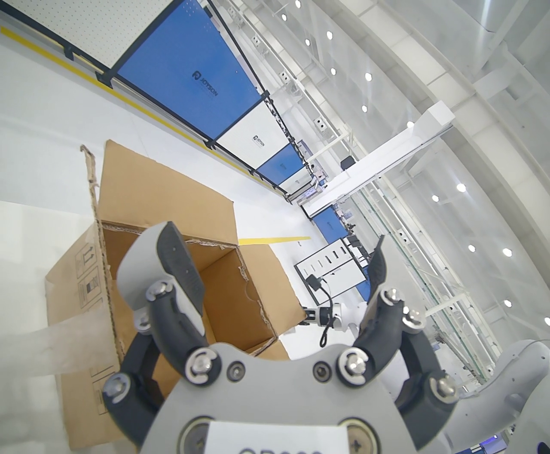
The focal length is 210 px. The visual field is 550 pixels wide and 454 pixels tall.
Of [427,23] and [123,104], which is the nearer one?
[123,104]

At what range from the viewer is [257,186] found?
400.8 cm

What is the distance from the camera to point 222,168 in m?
2.976

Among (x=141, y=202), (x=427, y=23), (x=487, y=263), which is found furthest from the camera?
(x=487, y=263)

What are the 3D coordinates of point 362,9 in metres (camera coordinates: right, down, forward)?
(2.080, -5.438, 4.672)

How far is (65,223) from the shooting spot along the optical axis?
1.157 feet

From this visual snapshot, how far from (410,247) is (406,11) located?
6.242 m

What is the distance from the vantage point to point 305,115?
6727 millimetres

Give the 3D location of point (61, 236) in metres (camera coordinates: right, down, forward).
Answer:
(-0.381, 0.015, 0.338)

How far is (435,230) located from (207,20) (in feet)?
24.131

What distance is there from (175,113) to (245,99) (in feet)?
2.891

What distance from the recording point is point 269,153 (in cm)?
382.4

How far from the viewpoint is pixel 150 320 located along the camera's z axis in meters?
0.074

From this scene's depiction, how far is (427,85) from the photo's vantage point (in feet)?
14.420

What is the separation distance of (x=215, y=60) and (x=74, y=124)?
1.481 metres

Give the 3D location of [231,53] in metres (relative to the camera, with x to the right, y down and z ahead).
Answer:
(-0.486, -1.784, 2.024)

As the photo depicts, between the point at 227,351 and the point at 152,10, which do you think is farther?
the point at 152,10

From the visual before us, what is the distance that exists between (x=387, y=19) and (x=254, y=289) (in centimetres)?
708.8

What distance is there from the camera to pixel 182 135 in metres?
2.408

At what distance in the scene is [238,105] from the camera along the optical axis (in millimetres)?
2627

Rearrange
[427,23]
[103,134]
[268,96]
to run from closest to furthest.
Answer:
1. [103,134]
2. [268,96]
3. [427,23]

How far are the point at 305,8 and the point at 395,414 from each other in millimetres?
8584
